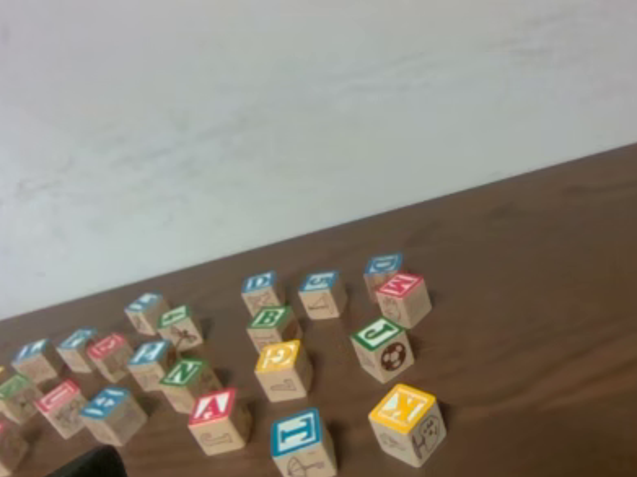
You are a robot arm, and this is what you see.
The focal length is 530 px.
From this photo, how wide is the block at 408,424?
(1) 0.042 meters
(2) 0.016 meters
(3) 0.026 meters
1
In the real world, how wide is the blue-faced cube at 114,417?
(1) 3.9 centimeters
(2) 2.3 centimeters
1
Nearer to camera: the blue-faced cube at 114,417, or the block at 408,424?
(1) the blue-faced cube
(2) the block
2
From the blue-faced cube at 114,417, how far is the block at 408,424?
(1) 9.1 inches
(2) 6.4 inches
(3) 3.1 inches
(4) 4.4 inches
1
